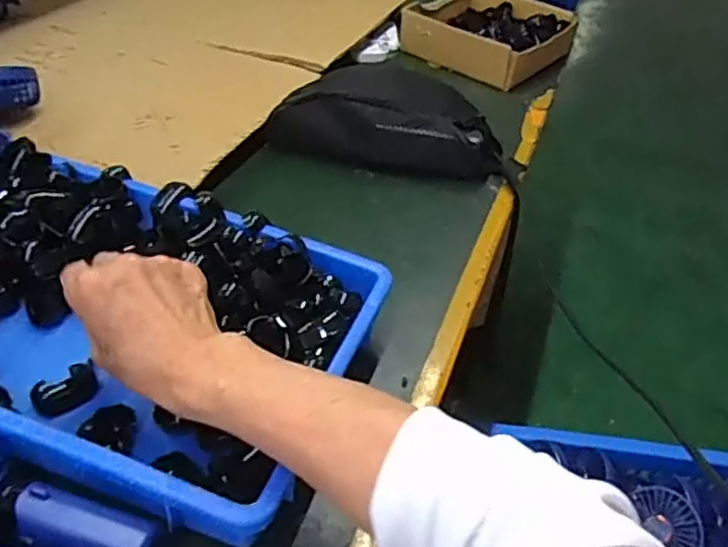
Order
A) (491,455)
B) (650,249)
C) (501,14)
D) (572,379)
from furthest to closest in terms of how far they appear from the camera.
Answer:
(650,249), (572,379), (501,14), (491,455)

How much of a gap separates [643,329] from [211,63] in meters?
1.19

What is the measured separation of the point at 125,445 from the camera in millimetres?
480

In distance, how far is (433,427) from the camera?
345mm

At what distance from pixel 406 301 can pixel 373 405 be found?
0.26m

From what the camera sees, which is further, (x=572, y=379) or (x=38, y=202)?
(x=572, y=379)

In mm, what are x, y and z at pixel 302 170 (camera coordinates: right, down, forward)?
(-72, -122, 789)

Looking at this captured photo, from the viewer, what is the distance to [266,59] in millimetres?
886

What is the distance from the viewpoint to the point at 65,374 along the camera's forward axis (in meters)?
0.51

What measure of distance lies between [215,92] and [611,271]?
115.1 centimetres

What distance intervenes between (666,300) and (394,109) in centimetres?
112.0

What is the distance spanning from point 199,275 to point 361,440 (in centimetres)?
17.2

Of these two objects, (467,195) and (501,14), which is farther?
(501,14)

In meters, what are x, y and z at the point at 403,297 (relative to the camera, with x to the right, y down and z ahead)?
(0.037, 0.023, 0.625)

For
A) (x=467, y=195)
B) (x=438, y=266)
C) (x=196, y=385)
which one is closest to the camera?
(x=196, y=385)

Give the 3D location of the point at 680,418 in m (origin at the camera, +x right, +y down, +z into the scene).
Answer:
(0.676, 0.309, 1.395)

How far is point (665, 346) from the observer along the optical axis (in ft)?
5.04

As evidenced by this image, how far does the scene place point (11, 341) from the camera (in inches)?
20.75

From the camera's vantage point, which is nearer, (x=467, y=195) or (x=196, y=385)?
(x=196, y=385)

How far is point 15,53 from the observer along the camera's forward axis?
90.3cm

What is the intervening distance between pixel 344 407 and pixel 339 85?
0.49 metres

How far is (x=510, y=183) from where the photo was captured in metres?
0.76

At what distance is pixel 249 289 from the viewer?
550 mm
